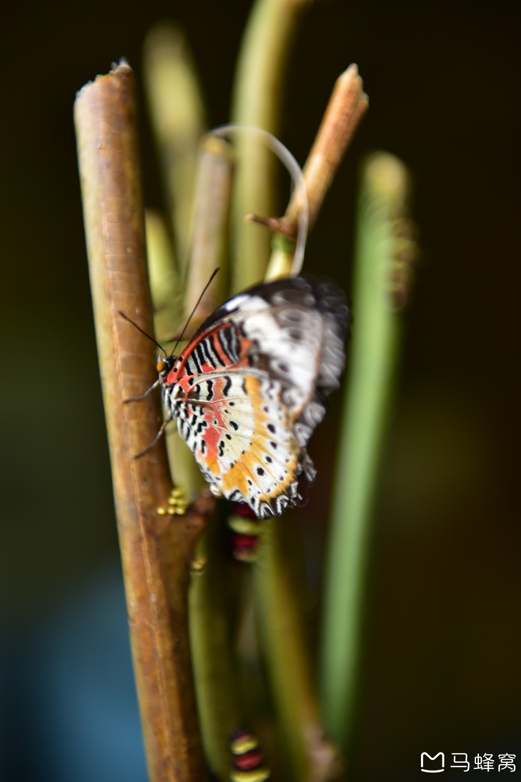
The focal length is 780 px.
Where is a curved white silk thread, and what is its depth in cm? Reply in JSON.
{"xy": [293, 173], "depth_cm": 15.3}
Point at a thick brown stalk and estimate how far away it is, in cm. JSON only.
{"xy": [209, 229], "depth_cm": 14.9}
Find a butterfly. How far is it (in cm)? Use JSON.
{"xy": [258, 388], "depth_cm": 13.6}
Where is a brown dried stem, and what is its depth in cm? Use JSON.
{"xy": [176, 123], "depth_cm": 17.9}
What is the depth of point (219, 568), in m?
0.152
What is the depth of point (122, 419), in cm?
13.1
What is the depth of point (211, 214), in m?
0.148
